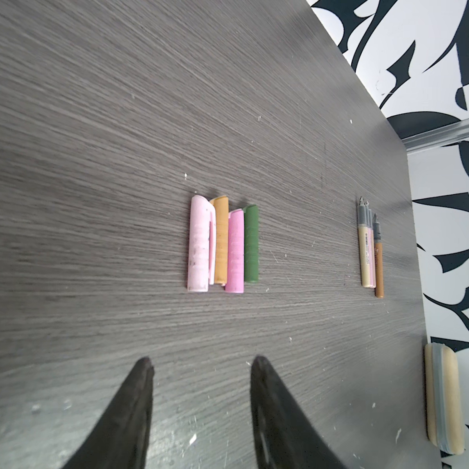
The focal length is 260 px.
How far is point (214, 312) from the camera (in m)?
0.185
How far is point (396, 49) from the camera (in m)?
0.473
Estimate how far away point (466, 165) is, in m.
0.650
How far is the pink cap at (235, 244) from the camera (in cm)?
17.8
